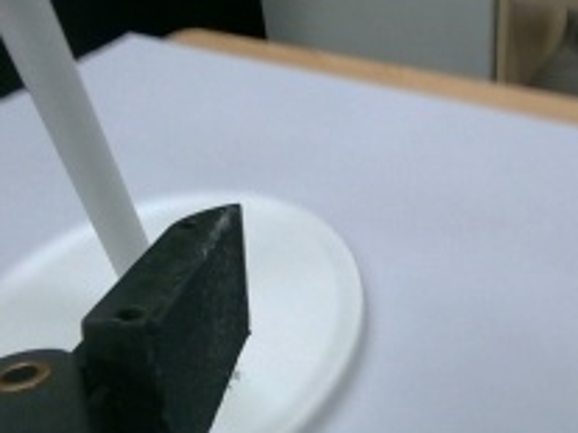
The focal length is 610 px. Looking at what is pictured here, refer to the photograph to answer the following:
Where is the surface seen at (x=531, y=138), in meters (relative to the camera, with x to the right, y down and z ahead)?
(0.173, -0.056, 0.410)

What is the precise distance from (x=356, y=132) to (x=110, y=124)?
0.207m

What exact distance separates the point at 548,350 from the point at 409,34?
1.473 metres

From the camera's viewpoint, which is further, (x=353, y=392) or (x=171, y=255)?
(x=353, y=392)

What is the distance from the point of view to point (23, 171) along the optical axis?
483 mm

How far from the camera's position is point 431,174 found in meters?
0.396

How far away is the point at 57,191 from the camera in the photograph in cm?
45.3

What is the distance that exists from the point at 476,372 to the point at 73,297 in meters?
0.214

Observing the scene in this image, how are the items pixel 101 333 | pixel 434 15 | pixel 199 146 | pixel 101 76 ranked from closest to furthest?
1. pixel 101 333
2. pixel 199 146
3. pixel 101 76
4. pixel 434 15

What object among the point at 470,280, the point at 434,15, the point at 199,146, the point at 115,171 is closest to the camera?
the point at 115,171

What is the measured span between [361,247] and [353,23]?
4.844ft

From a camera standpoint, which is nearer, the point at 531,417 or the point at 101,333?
the point at 101,333

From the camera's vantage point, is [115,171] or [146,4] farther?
[146,4]

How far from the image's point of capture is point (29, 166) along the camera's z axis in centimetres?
48.7

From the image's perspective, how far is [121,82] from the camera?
59.2cm

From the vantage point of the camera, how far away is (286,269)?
13.19 inches

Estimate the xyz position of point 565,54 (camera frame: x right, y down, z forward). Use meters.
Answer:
(0.917, -0.539, 1.890)

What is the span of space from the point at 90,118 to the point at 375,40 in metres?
1.548

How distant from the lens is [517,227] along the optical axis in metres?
0.340

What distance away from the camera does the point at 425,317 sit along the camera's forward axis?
30.1cm

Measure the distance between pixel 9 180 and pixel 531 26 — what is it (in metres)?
1.547

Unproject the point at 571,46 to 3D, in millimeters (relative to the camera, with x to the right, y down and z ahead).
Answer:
(957, -580, 1931)

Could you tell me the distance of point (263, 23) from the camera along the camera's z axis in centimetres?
188.4
